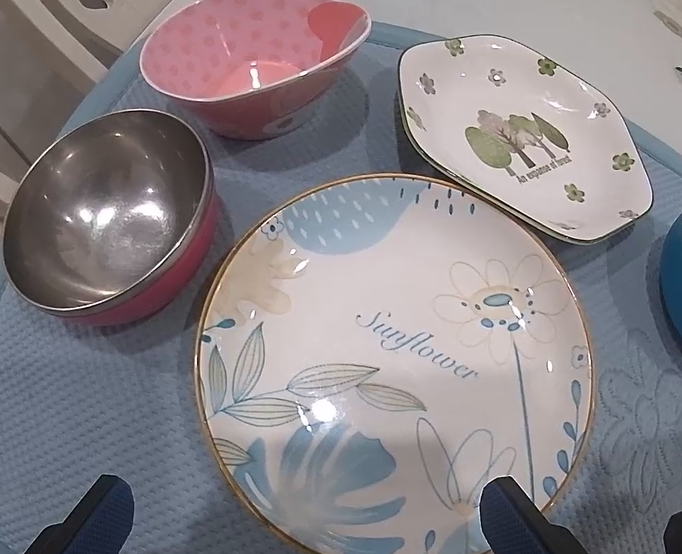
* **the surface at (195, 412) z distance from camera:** 21.5 centimeters.
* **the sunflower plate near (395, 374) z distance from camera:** 22.5 centimeters.
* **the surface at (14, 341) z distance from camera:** 22.3 centimeters.
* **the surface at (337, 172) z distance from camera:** 27.9 centimeters.
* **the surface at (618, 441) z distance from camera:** 21.7 centimeters.
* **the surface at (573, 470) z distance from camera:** 18.4 centimeters.
